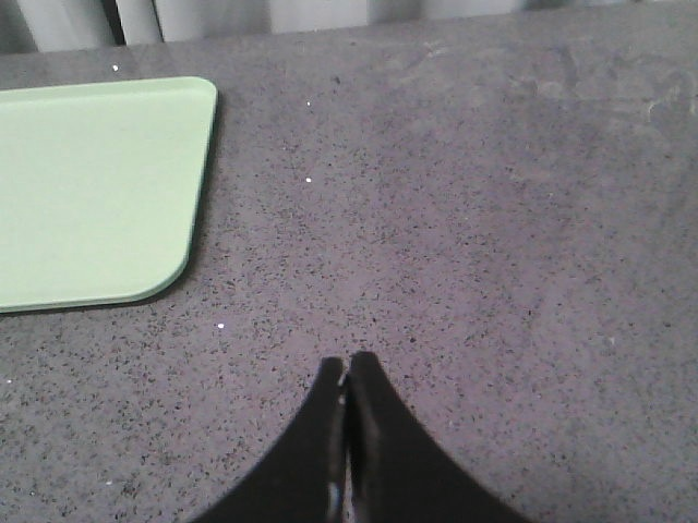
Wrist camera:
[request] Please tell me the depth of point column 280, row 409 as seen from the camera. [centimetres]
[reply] 29.2 cm.
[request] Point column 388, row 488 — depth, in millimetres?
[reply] 67 mm.
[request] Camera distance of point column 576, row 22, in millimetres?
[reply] 569 mm.
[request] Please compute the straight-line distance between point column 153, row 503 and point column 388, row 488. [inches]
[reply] 9.4 in.
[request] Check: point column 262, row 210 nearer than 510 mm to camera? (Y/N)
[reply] Y.
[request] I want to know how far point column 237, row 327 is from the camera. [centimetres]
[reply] 33.0 cm.
